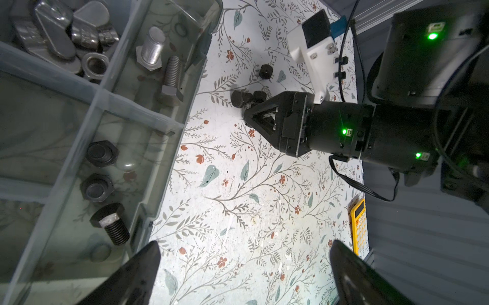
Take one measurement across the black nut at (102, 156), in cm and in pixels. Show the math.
True size ≈ 2.2 cm
Edges: (99, 141), (104, 166)
Apparent size = √((104 − 99)² + (166 − 141)²) = 25 px
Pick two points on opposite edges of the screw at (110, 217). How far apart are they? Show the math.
True size ≈ 3.4 cm
Edges: (100, 208), (129, 234)
Apparent size = √((129 − 100)² + (234 − 208)²) = 39 px
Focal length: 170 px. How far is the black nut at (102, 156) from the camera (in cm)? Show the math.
Depth = focal length × true size / apparent size = 170 × 2.2 / 25 = 15.0 cm
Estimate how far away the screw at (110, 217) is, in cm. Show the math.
Depth = focal length × true size / apparent size = 170 × 3.4 / 39 = 14.8 cm
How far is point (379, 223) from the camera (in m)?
0.590
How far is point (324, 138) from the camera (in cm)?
19.0
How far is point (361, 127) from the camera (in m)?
0.170
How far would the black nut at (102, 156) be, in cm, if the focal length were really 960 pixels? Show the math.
Depth = focal length × true size / apparent size = 960 × 2.2 / 25 = 84.5 cm
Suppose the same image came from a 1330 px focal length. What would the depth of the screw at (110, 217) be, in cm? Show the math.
Depth = focal length × true size / apparent size = 1330 × 3.4 / 39 = 115.9 cm
